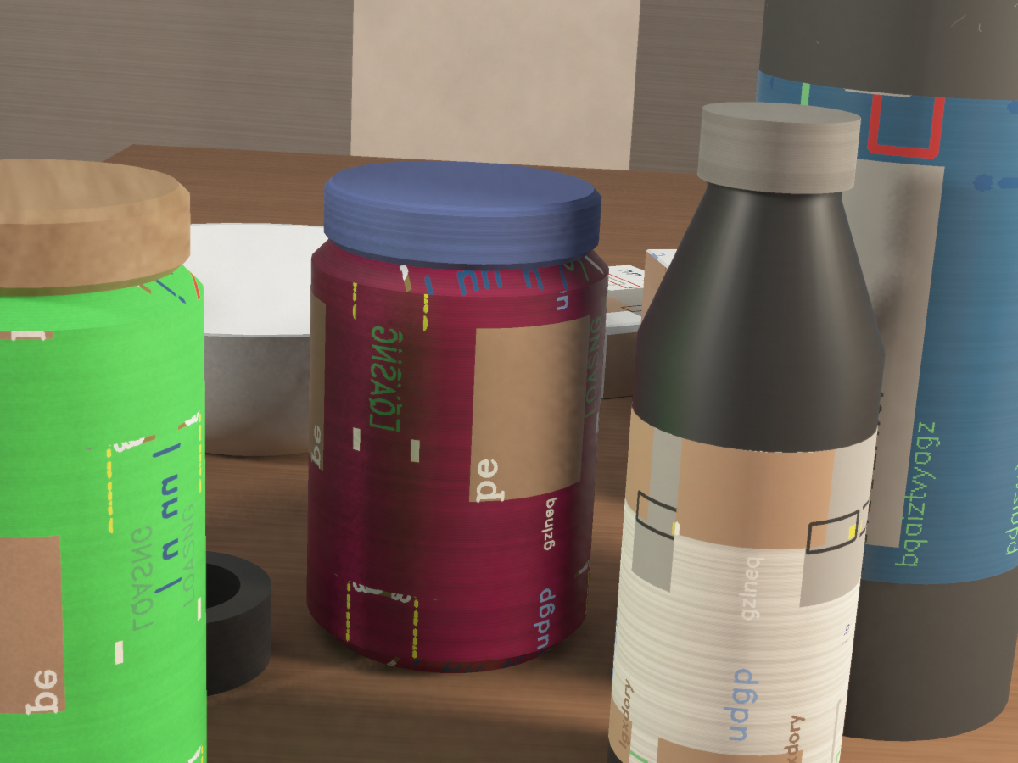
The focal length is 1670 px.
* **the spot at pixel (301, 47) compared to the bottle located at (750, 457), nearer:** The bottle located at (750, 457).
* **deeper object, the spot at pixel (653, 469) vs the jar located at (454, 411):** The jar located at (454, 411).
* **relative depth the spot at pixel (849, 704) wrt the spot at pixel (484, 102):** -61.4 inches.
